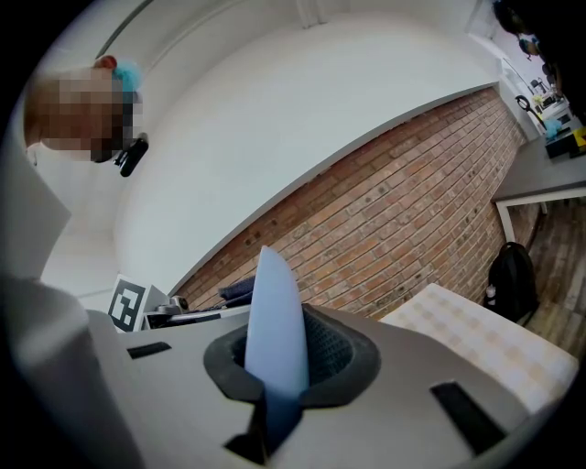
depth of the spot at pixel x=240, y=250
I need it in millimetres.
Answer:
799
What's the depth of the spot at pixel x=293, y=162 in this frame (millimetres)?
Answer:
570
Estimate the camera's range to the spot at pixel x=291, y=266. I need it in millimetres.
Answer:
720
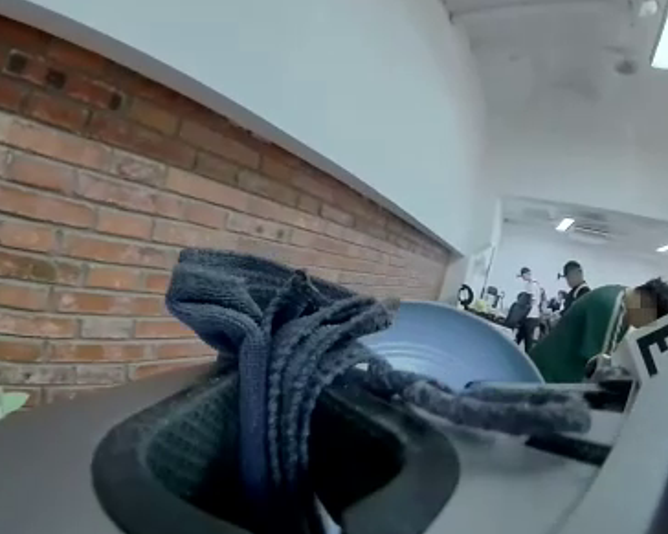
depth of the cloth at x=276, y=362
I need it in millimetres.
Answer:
94
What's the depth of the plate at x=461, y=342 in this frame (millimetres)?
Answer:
244
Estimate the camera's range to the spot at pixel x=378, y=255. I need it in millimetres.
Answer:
1508
